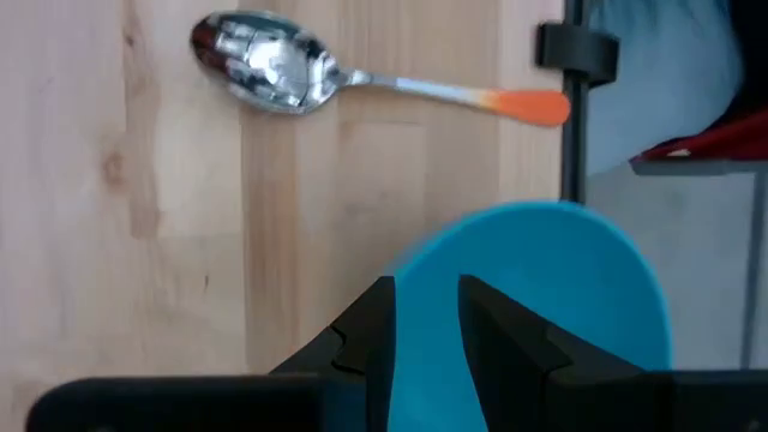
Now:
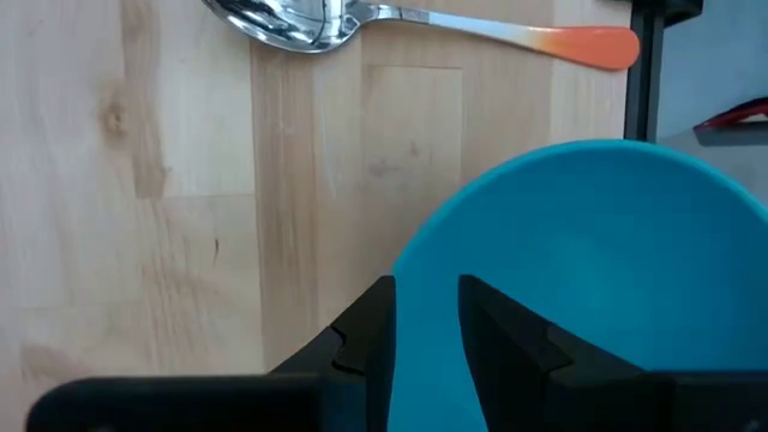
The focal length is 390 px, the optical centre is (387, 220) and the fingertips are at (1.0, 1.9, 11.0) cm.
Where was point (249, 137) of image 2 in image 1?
[237, 184]
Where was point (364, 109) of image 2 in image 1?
[339, 159]
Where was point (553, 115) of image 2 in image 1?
[501, 164]
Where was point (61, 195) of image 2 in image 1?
[60, 236]
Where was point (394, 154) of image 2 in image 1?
[365, 197]
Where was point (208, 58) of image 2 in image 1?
[202, 115]
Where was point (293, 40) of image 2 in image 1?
[280, 99]
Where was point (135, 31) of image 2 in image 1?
[137, 92]
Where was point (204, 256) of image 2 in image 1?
[194, 290]
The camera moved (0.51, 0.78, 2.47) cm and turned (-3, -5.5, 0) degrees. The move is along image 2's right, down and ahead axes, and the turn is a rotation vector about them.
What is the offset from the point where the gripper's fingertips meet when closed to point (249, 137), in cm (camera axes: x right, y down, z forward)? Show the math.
Match in image 1: (237, 184)
Lens distortion: small
Without the rotation = (237, 184) rotated by (3, 5.5, 0) degrees = (278, 165)
Shift in x = 278 - 249 = 29 px
Pixels from centre = 278 - 387 = -109 px
Depth = (focal length * move right - pixels from centre * move ahead) / shift = (390 * 0.51 - (-109) * 2.47) / 29 = (198.9 - (-269.23)) / 29 = 468.13 / 29 = 16.1 cm
Right of the camera = (x - centre x) * depth / focal length = (249 - 387) * 16.1 / 390 = -5.7 cm
Down from the camera = (y - centre y) * depth / focal length = (137 - 220) * 16.1 / 390 = -3.4 cm
From the fingertips = (right, down, depth) - fingertips = (-5.7, -3.4, 16.1) - (1.0, 1.9, 11.0) = (-6.7, -5.3, 5.1) cm
Is that point where the fingertips would close? no
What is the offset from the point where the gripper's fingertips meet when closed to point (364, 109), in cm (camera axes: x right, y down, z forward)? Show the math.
Match in image 1: (339, 159)
Lens distortion: small
Without the rotation = (339, 159) rotated by (3, 5.5, 0) degrees = (376, 138)
Shift in y = 138 - 109 = 29 px
Pixels from centre = 138 - 220 = -82 px
Depth = (focal length * move down - pixels from centre * move ahead) / shift = (390 * 0.78 - (-82) * 2.47) / 29 = (304.2 - (-202.54)) / 29 = 506.74 / 29 = 17.5 cm
Right of the camera = (x - centre x) * depth / focal length = (364 - 387) * 17.5 / 390 = -1.0 cm
Down from the camera = (y - centre y) * depth / focal length = (109 - 220) * 17.5 / 390 = -5.0 cm
From the fingertips = (right, down, depth) - fingertips = (-1.0, -5.0, 17.5) - (1.0, 1.9, 11.0) = (-2.0, -6.9, 6.5) cm
Is that point where the fingertips would close? no
